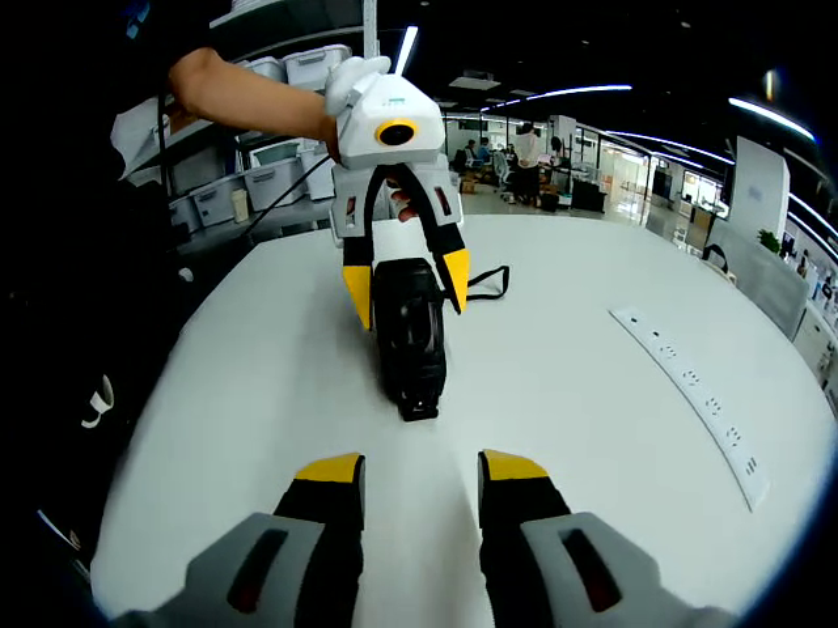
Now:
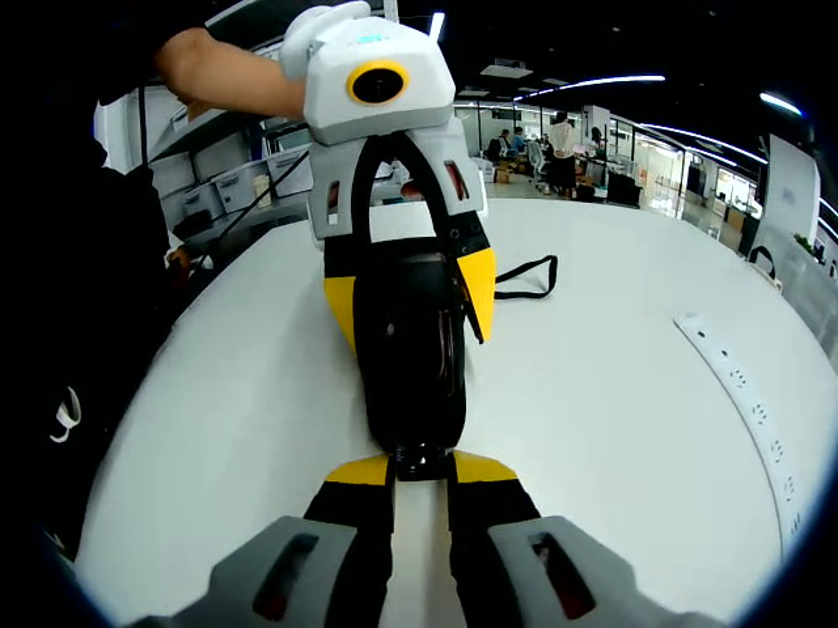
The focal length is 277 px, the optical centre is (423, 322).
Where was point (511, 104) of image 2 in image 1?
[478, 114]
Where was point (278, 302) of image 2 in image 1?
[281, 309]
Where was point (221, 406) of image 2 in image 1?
[248, 392]
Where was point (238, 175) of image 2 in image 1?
[216, 190]
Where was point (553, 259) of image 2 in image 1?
[505, 269]
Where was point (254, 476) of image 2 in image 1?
[288, 439]
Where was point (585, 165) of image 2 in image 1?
[550, 174]
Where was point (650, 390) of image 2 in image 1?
[586, 361]
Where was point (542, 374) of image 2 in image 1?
[499, 352]
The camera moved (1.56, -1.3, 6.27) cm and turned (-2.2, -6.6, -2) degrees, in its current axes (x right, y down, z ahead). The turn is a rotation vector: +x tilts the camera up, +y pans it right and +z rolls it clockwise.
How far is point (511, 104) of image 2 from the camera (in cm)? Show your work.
In image 1: (478, 114)
Lens distortion: too large to triangulate
Estimated depth ≈ 438.4 cm
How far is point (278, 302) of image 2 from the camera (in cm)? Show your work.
In image 1: (281, 309)
Lens distortion: too large to triangulate
Estimated depth ≈ 25.8 cm
